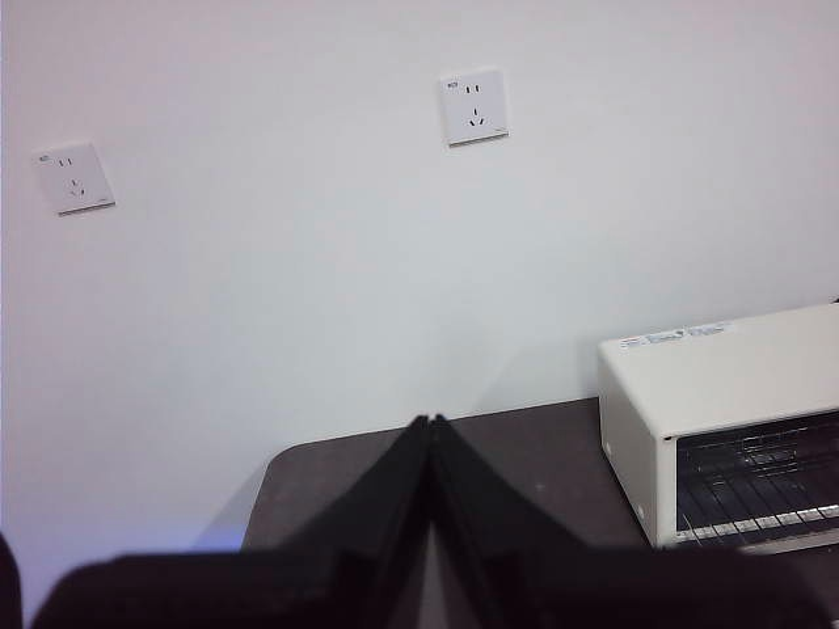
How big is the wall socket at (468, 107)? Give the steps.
Real size ≈ 8.7 cm
Edges: (443, 111), (505, 102)
Size in pixels = √((505 − 443)² + (111 − 102)²) = 63 px
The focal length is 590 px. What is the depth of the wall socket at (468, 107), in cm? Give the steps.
Depth = focal length × real size ÷ size in pixels = 590 × 8.7 ÷ 63 = 81.5 cm
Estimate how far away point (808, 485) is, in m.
0.715
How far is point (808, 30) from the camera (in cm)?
80.6
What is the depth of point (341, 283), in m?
0.930
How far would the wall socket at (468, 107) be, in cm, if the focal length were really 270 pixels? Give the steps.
Depth = focal length × real size ÷ size in pixels = 270 × 8.7 ÷ 63 = 37.3 cm
